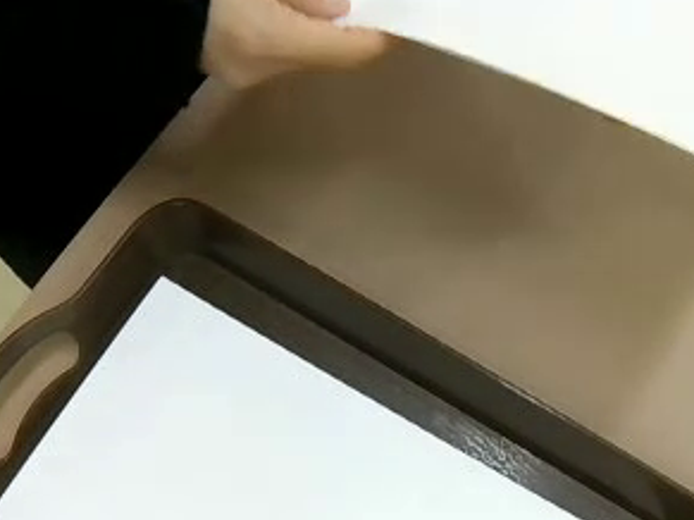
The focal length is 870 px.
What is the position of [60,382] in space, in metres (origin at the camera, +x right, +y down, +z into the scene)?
(-0.157, 0.067, 0.452)

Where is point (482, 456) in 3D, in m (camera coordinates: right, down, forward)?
(0.073, 0.103, 0.445)

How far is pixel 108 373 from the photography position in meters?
0.458

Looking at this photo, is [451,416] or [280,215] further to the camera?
[280,215]

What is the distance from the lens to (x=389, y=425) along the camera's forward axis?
0.451 metres

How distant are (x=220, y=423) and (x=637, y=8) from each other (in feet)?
0.997

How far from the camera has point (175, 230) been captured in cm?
48.0

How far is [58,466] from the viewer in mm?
435

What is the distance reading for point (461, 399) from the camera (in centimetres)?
45.5

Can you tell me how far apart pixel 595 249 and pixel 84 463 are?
0.319 m

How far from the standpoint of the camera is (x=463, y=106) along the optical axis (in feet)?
1.790

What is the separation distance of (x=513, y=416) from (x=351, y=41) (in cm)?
21.1

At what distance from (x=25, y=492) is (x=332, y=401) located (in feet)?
0.569

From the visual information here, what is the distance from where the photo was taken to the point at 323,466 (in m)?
0.441

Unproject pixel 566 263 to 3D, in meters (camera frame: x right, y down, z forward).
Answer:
(0.130, 0.001, 0.501)

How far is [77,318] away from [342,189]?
173 millimetres

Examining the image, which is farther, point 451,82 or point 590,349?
point 451,82

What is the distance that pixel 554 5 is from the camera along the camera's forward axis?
1.326 ft

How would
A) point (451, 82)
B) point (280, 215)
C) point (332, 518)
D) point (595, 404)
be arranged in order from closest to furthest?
point (332, 518) < point (595, 404) < point (280, 215) < point (451, 82)

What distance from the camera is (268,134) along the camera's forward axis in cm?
53.2

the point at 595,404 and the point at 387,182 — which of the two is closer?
the point at 595,404

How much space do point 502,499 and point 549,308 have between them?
0.116 m

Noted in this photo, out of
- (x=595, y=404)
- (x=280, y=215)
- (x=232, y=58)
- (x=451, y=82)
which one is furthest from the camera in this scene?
(x=451, y=82)
